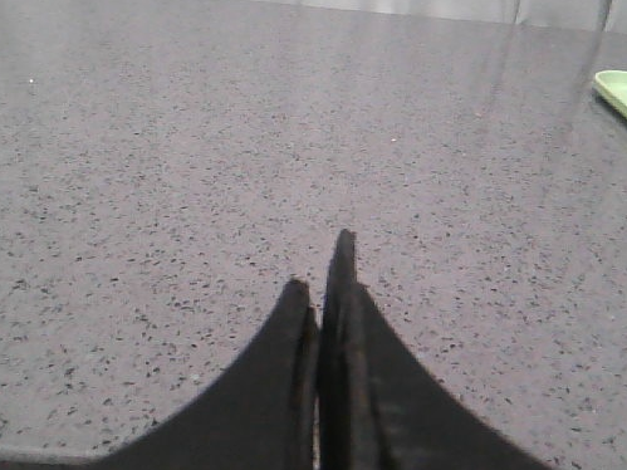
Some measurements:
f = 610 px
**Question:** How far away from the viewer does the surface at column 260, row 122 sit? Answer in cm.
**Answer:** approx. 40.1 cm

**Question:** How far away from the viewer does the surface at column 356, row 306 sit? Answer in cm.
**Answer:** approx. 10.6 cm

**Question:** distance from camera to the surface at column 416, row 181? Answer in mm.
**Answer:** approx. 342 mm

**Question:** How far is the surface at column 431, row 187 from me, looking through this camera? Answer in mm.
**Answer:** approx. 337 mm

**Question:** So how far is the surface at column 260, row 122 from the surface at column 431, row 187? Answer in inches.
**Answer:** approx. 5.0 in

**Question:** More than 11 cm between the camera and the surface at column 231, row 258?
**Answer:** yes

